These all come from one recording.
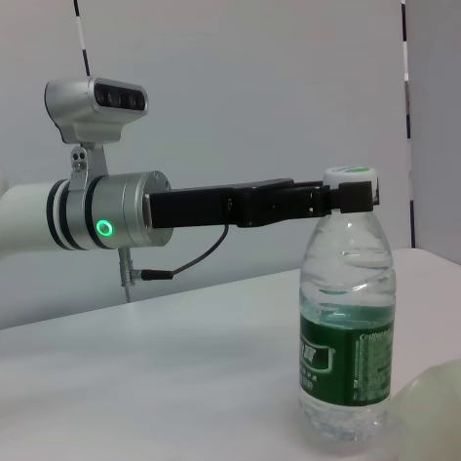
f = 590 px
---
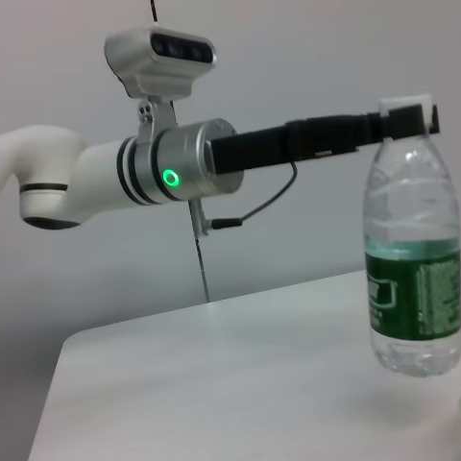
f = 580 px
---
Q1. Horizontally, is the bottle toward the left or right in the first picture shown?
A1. right

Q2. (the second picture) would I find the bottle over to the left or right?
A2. right

